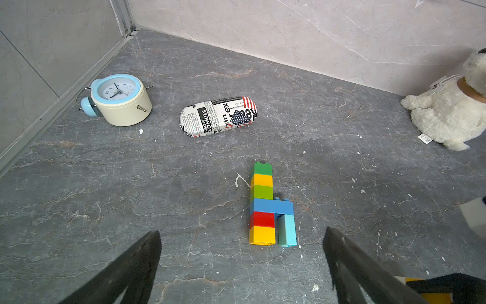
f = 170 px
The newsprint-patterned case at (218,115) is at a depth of 13 inches.
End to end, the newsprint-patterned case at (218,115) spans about 6 inches.
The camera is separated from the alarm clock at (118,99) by 11 inches.
